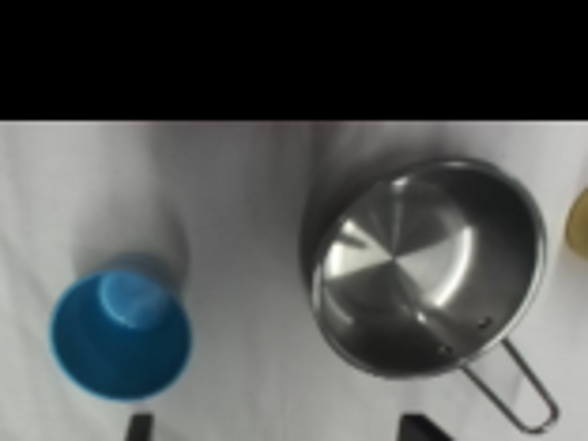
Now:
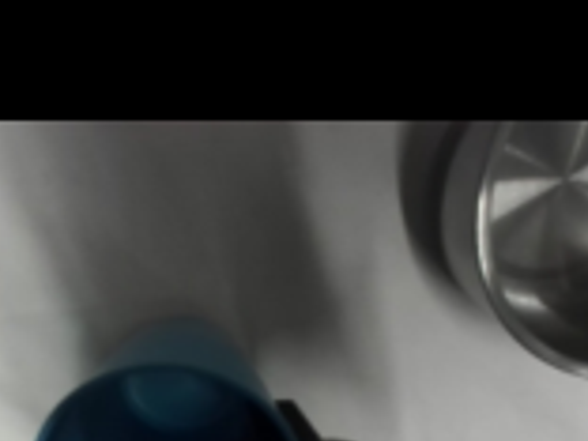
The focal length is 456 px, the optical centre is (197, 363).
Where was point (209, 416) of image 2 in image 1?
[157, 334]
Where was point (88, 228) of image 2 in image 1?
[117, 203]
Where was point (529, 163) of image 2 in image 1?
[369, 242]
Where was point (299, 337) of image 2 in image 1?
[223, 304]
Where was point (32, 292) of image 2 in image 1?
[73, 230]
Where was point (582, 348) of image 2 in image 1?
[362, 351]
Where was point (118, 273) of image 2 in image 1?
[127, 234]
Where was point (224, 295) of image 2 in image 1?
[186, 266]
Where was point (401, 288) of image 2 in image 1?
[289, 292]
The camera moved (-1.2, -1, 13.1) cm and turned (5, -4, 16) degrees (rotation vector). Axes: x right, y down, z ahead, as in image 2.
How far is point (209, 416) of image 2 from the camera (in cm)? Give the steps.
Same point in image 1: (157, 334)
Lens distortion: small
Corrected for the turn = (157, 334) rotated by (-5, 4, -16) degrees = (188, 381)
Shift in y = 381 - 416 = -35 px
Pixels from centre = 381 - 363 = 18 px
Depth = (focal length * move down - pixels from centre * move ahead) / shift = (456 * (-1) - 18 * 13.1) / (-35) = (-456 - 235.8) / (-35) = -691.8 / (-35) = 19.8 cm
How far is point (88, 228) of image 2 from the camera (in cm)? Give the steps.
Same point in image 1: (117, 203)
Lens distortion: small
Corrected for the turn = (117, 203) rotated by (-5, 4, -16) degrees = (117, 270)
Shift in y = 270 - 228 = 42 px
Pixels from centre = 270 - 363 = -93 px
Depth = (focal length * move down - pixels from centre * move ahead) / shift = (456 * (-1) - (-93) * 13.1) / 42 = (-456 - (-1218.3)) / 42 = 762.3 / 42 = 18.1 cm
